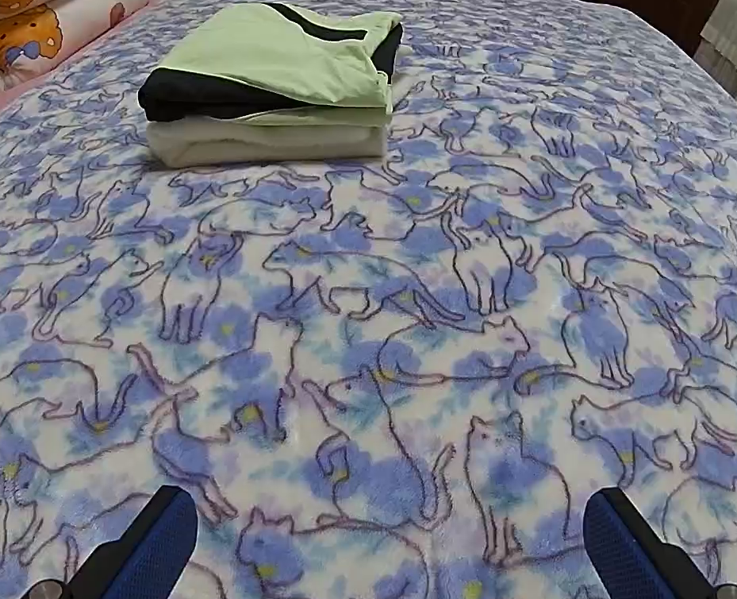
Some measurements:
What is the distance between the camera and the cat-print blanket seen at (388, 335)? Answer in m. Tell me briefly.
Depth: 0.357 meters.
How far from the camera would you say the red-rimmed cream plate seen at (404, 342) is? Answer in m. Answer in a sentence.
I can't see the red-rimmed cream plate here.
